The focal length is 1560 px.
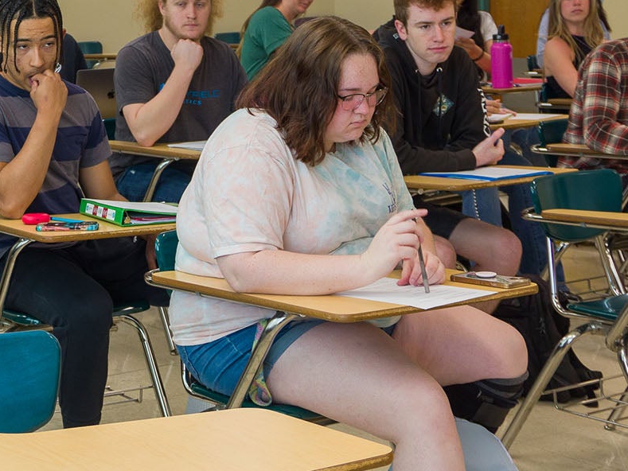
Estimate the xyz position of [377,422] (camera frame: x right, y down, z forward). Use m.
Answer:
(0.12, 0.35, 2.93)

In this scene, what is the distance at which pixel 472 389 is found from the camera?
12.6ft

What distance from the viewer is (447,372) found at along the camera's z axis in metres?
3.32

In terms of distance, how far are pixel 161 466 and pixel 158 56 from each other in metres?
3.60

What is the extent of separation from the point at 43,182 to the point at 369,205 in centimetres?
125

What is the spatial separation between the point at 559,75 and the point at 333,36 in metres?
3.74

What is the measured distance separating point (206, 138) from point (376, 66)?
8.37 ft

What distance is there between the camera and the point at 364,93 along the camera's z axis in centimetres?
316

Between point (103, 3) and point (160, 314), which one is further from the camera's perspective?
point (103, 3)

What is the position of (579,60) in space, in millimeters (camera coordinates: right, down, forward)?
(1183, -777, 6923)

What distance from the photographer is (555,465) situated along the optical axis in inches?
166

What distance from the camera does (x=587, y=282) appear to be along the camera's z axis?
645cm

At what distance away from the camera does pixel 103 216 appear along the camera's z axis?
4.08 metres

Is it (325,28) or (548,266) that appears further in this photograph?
(548,266)

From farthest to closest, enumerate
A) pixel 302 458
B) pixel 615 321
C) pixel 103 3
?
pixel 103 3, pixel 615 321, pixel 302 458

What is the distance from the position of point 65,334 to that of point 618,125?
7.45 ft

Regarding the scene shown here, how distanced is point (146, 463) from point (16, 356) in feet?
1.78

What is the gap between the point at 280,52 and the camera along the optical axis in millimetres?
3188

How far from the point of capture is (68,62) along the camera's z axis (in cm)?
713

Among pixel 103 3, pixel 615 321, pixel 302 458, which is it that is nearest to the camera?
pixel 302 458

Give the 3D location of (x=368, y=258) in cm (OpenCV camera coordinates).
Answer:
(11, 4, 299)

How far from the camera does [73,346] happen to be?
3.96 m

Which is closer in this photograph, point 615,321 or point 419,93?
point 615,321
